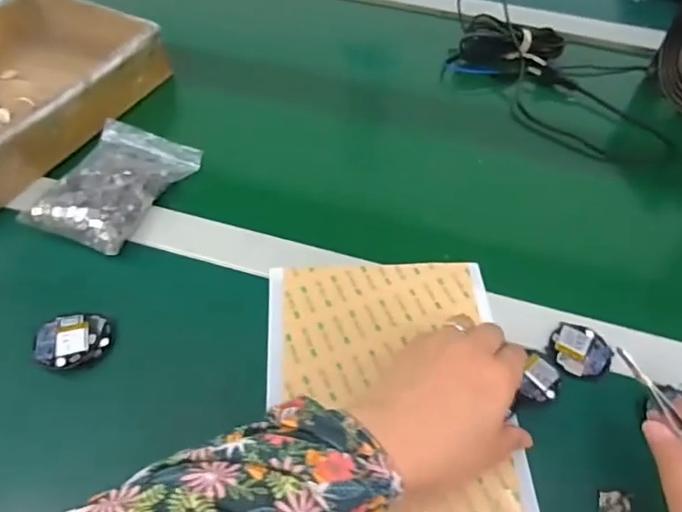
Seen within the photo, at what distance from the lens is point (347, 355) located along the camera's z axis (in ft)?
1.333

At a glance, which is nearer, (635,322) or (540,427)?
(540,427)

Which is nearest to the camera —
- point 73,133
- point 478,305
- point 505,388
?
point 505,388

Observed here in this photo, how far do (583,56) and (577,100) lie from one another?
10.0 cm

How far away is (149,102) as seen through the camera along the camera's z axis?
0.612 meters

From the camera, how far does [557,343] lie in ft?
1.338

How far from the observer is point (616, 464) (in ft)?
1.194

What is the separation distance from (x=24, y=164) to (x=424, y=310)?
0.370 meters

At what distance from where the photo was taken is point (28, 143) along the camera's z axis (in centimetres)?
47.7

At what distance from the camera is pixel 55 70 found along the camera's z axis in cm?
59.7

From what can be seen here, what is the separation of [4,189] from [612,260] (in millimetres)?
828

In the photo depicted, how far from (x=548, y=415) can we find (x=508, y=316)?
0.263 ft

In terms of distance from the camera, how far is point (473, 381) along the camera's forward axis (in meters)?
0.316

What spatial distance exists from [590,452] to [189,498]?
10.42 inches

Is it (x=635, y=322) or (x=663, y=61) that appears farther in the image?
(x=635, y=322)

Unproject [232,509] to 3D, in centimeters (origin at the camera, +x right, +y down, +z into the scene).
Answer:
(-5.0, 11.8, 25.4)

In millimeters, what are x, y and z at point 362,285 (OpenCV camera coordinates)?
(17, 24, 440)

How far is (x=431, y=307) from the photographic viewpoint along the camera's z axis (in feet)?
1.413

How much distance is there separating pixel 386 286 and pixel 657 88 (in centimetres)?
43.6

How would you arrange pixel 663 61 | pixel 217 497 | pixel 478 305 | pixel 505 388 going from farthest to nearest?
pixel 663 61, pixel 478 305, pixel 505 388, pixel 217 497

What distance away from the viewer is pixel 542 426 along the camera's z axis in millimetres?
377

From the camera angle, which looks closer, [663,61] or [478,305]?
[478,305]

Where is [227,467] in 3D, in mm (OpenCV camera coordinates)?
(-56, 104, 271)
